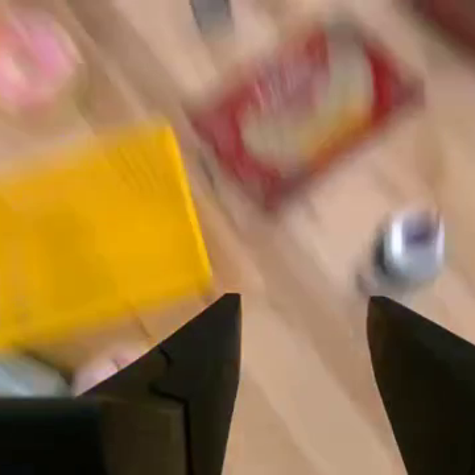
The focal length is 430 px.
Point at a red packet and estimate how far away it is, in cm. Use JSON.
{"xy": [319, 96], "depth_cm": 32.7}
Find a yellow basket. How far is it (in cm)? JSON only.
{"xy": [82, 251], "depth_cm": 31.7}
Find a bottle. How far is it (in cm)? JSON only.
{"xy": [5, 375], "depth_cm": 26.3}
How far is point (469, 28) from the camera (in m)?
0.330
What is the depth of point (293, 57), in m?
0.336
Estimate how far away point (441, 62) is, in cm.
34.4
